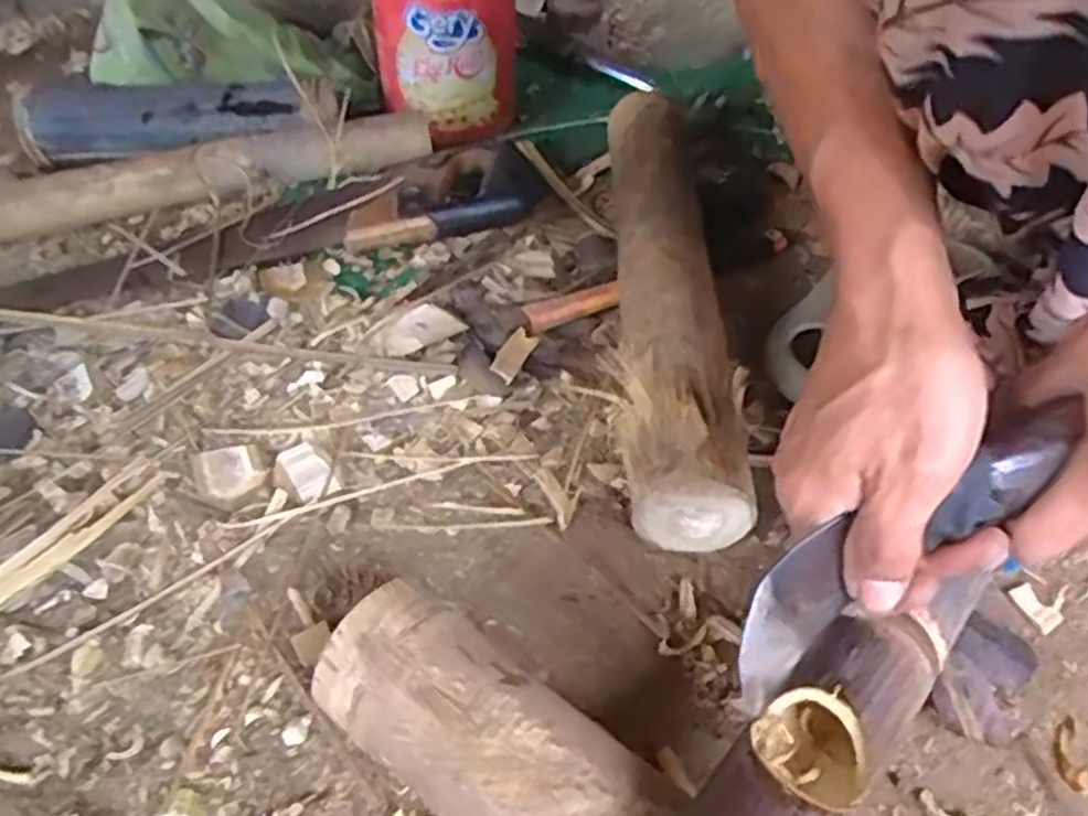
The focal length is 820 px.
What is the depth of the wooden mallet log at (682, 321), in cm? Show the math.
Opposite edges: (621, 100), (709, 553)
Physical span: about 31.3 cm
Span in the image = sqrt((709 - 621)^2 + (553 - 100)^2) = 461 px
Distance = focal length * physical span / span in the image = 820 * 31.3 / 461 = 55.7 cm
